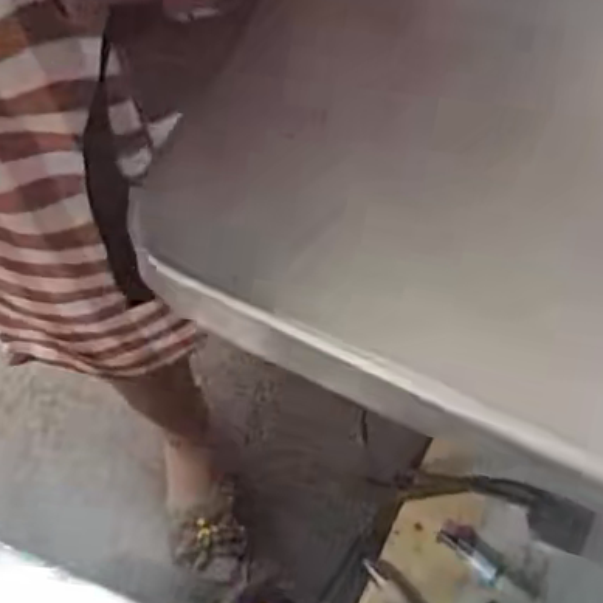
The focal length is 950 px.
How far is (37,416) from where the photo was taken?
125.7cm

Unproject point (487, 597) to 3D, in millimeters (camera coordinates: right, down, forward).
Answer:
(104, 169, 545)

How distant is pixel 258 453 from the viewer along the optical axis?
1.19m

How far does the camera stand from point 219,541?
113.5 centimetres

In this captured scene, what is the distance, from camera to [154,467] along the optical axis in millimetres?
1198

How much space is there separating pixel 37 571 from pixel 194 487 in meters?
0.68

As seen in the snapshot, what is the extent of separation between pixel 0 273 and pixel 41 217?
0.11m

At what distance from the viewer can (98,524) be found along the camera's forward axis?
1.18 m

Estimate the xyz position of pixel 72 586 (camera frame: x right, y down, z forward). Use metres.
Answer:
(-0.121, 0.151, 0.485)

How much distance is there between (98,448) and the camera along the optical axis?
1.23m

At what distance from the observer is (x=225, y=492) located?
1160 mm

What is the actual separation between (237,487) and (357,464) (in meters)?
0.17

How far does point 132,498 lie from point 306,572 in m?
0.24

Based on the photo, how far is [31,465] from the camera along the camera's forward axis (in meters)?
1.23

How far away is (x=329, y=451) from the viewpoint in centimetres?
123.3

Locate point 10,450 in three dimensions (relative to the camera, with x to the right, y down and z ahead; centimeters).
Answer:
(-39.2, 20.0, 123.6)

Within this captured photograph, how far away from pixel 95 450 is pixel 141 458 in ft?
0.23
